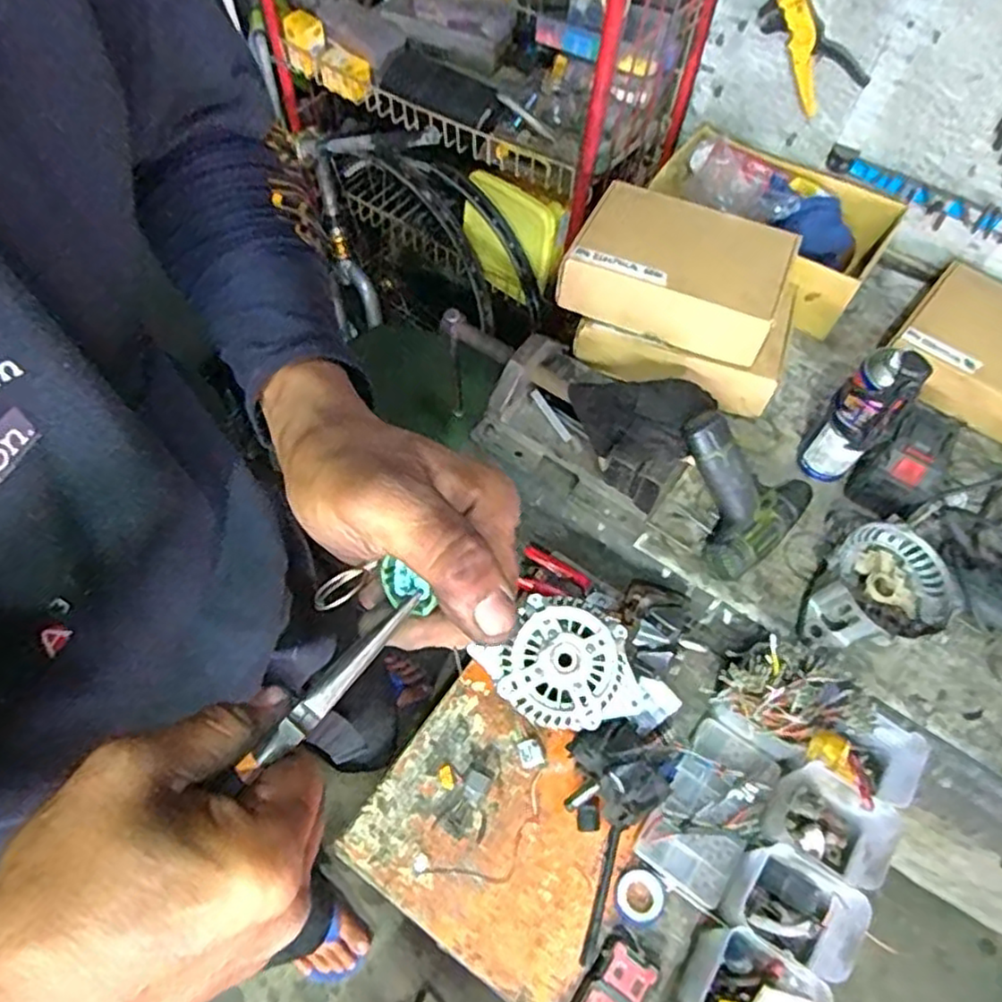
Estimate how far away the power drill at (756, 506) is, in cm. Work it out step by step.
Edge pixels: (685, 427), (799, 519)
True span ≈ 17.3 cm
Span in pixels = √((799 − 685)² + (519 − 427)²) = 146 px
Focal length ≈ 690 px
Depth = focal length × true span ÷ span in pixels = 690 × 17.3 ÷ 146 = 81.8 cm
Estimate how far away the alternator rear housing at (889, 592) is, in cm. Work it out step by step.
Edge pixels: (800, 608), (960, 607)
True span ≈ 18.5 cm
Span in pixels = √((960 − 800)² + (608 − 607)²) = 160 px
Depth = focal length × true span ÷ span in pixels = 690 × 18.5 ÷ 160 = 79.8 cm
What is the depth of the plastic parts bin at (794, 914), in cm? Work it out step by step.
Edge pixels: (735, 870), (861, 946)
True span ≈ 14.6 cm
Span in pixels = √((861 − 735)² + (946 − 870)²) = 147 px
Depth = focal length × true span ÷ span in pixels = 690 × 14.6 ÷ 147 = 68.5 cm
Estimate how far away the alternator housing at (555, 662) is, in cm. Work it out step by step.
Edge pixels: (468, 654), (626, 654)
True span ≈ 17.0 cm
Span in pixels = 626 − 468 = 158 px
Depth = focal length × true span ÷ span in pixels = 690 × 17.0 ÷ 158 = 74.2 cm
